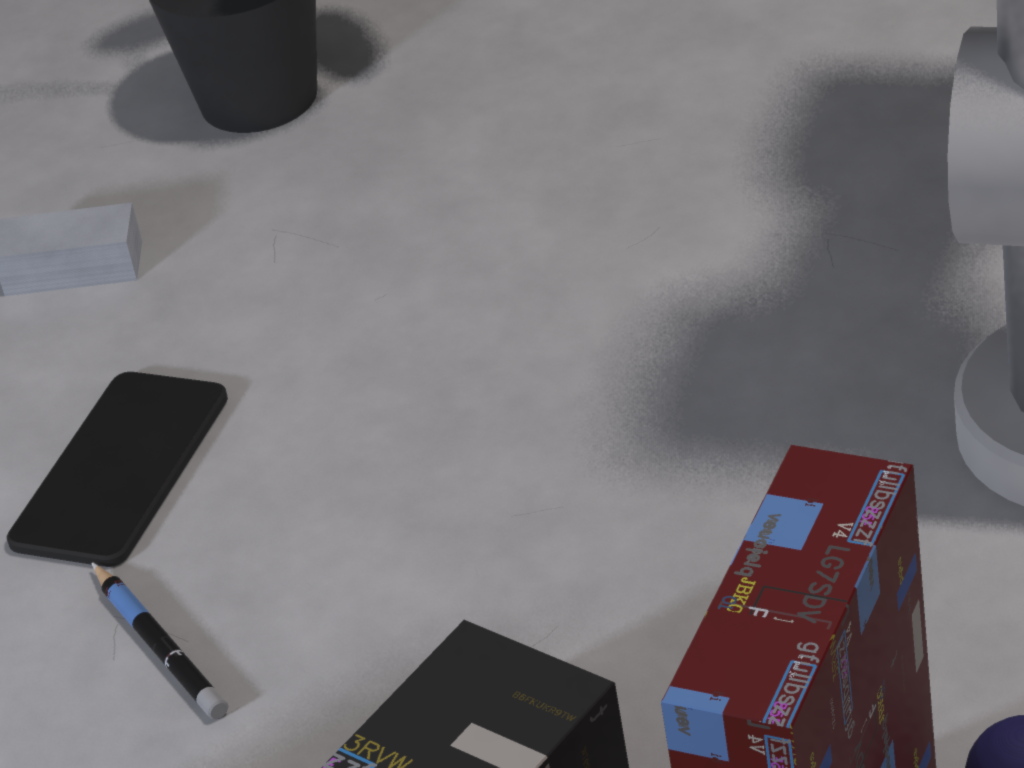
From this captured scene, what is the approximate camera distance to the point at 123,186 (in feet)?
6.27

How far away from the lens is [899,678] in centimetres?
132.2

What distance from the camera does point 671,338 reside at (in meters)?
1.72

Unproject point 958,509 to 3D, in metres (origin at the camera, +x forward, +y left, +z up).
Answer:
(1.579, -0.229, -0.064)

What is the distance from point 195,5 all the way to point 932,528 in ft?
1.95

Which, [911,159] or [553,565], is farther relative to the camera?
[911,159]

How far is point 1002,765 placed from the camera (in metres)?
1.37

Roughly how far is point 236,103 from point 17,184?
14.8 centimetres

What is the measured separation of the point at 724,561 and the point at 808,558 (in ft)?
1.05

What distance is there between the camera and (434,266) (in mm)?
1803

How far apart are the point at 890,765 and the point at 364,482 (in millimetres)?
426

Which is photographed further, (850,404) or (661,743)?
(850,404)

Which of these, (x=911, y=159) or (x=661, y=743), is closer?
(x=661, y=743)

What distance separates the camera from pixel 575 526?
1610 mm

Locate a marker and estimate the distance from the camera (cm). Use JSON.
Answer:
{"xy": [162, 644], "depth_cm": 156.8}

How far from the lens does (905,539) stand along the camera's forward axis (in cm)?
129.7

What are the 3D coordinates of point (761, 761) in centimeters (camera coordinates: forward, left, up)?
(120.3, -9.8, -14.8)

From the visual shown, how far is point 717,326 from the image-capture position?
1723 millimetres
